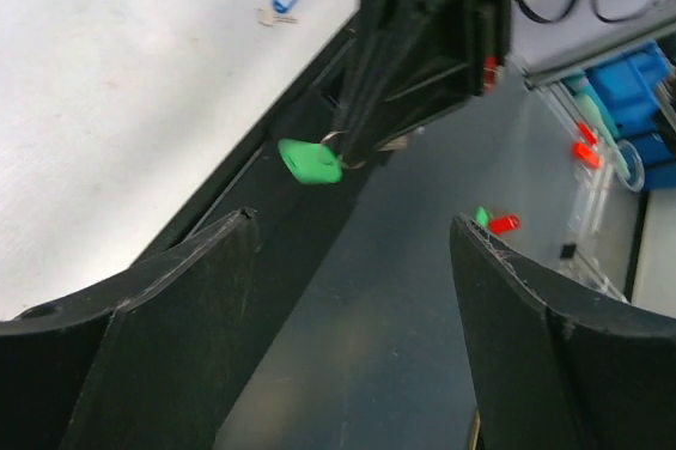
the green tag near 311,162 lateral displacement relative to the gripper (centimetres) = left by 2
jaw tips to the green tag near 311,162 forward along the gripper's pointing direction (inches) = 3
